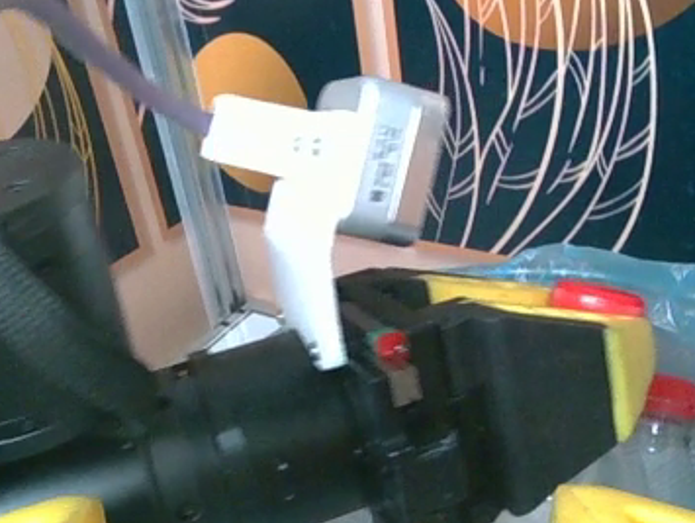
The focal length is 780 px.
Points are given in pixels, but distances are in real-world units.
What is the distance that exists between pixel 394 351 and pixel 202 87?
69.8cm

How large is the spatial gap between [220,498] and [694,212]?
51.4 cm

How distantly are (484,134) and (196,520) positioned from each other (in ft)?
1.745

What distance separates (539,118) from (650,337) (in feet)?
1.418

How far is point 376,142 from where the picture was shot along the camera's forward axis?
20.1 cm

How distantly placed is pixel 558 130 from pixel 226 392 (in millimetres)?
495

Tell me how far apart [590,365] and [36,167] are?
150mm

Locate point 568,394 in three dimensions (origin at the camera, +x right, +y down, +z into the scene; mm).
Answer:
(59, 36, 212)

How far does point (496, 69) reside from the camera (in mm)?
639

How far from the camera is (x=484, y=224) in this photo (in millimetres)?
720

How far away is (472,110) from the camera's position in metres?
0.669

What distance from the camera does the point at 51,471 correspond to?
0.621ft

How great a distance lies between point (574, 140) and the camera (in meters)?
0.631

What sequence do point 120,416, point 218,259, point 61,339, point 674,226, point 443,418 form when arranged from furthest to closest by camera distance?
point 218,259 → point 674,226 → point 443,418 → point 120,416 → point 61,339

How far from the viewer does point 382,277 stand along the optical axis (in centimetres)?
25.5

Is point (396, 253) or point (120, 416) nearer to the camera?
point (120, 416)

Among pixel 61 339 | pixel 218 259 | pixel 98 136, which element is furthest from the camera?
pixel 218 259

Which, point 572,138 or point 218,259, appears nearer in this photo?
point 572,138

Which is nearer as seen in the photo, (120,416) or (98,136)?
(120,416)

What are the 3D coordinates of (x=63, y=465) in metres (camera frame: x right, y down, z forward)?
(-0.071, 0.051, 0.190)

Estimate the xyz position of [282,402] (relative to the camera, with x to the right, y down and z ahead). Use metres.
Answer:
(-0.017, 0.038, 0.207)

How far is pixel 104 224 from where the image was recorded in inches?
31.95

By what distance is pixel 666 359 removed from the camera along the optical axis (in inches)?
13.84
